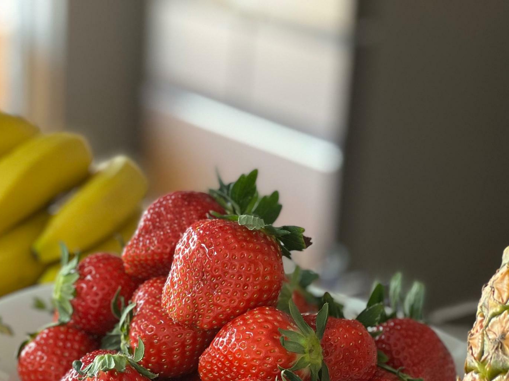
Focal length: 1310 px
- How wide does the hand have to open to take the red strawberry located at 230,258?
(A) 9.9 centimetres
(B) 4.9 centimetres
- B
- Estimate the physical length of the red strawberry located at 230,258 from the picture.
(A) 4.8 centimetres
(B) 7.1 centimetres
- B
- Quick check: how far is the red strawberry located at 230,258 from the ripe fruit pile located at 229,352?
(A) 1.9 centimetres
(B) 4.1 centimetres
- B
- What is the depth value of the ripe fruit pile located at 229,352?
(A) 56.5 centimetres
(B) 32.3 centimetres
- A
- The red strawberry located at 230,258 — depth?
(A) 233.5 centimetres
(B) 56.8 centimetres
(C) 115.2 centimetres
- B
